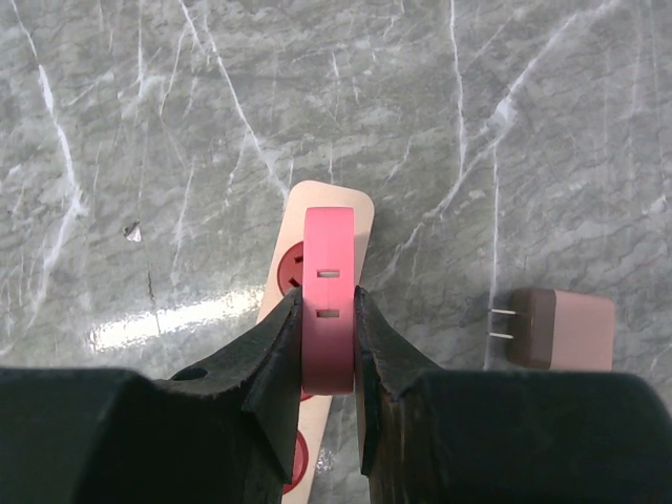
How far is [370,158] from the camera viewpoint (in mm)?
246

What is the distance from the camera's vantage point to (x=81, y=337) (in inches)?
9.26

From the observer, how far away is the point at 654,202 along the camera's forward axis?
0.239m

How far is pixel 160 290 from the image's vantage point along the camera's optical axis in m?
0.238

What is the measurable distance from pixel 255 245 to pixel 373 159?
0.086 meters

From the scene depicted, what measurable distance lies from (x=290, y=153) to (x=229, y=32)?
0.296 ft

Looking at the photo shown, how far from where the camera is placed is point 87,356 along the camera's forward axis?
234mm

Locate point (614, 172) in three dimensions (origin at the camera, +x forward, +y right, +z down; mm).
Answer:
(242, 160, -46)

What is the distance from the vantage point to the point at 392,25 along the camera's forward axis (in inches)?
10.12

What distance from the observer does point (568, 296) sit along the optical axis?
0.208m

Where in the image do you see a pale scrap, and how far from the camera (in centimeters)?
[132,231], 24.3 centimeters

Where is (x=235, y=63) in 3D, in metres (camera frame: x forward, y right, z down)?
(0.256, -0.067, -0.116)

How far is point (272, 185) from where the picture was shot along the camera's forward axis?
24.5 centimetres

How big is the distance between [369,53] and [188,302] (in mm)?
186

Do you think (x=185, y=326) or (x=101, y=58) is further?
(x=101, y=58)

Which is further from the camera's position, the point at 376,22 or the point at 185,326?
the point at 376,22

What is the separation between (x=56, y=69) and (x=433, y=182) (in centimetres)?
24.5

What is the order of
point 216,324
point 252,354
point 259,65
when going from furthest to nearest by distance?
1. point 259,65
2. point 216,324
3. point 252,354
